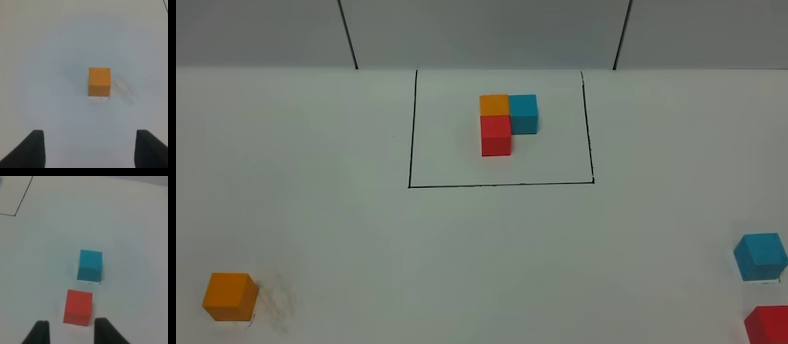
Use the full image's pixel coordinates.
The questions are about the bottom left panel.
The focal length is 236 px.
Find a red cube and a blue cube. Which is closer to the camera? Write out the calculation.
Red cube: pixel (78, 307), depth ~ 34.6 cm
Blue cube: pixel (90, 265), depth ~ 40.1 cm
Depths: 34.6 < 40.1
Answer: red cube
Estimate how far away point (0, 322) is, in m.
0.364
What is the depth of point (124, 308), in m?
0.391
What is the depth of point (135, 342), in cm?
35.6
